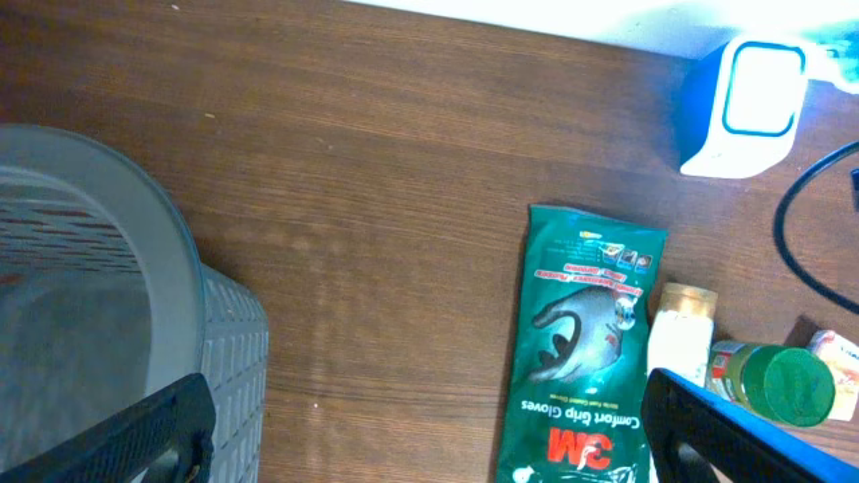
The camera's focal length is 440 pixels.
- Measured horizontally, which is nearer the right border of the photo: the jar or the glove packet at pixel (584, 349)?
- The jar
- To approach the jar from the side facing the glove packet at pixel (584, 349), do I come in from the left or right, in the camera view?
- Left
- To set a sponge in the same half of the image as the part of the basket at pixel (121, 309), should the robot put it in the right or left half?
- Left
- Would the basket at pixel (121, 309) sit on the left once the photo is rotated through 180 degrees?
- No
